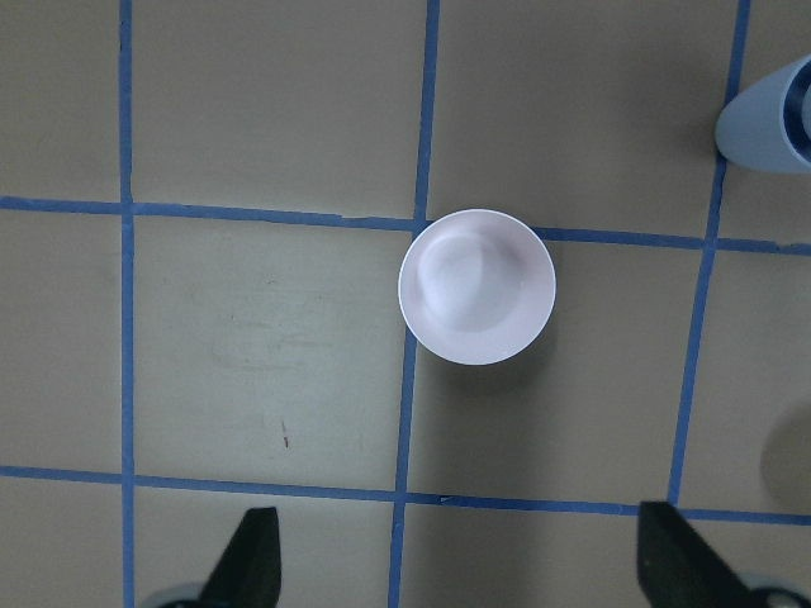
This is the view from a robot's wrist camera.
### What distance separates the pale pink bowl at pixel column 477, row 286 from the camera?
48.7 cm.

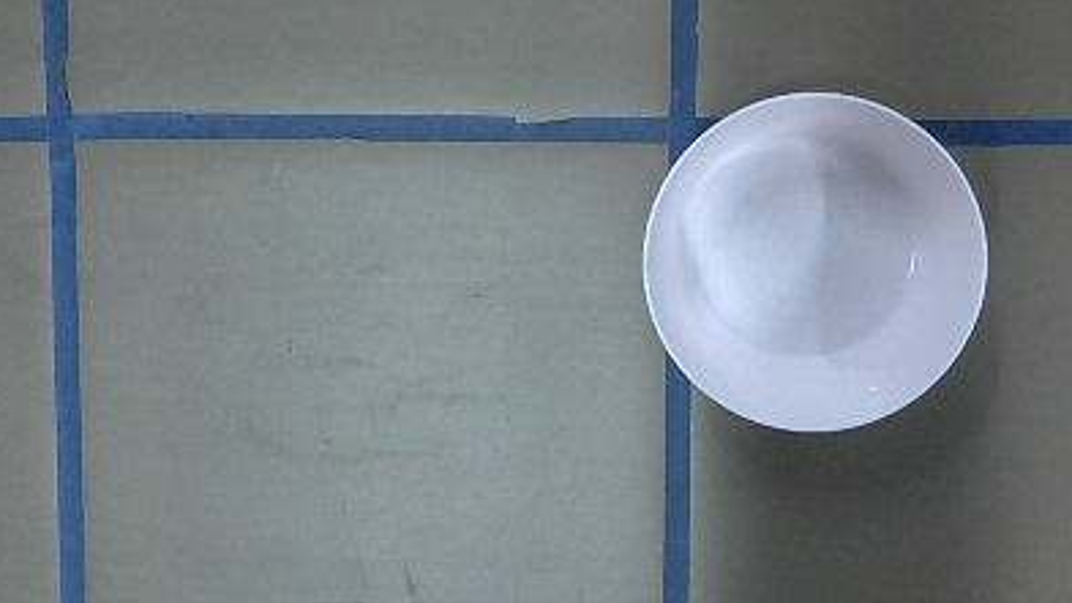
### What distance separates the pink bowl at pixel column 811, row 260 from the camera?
48.1 cm.

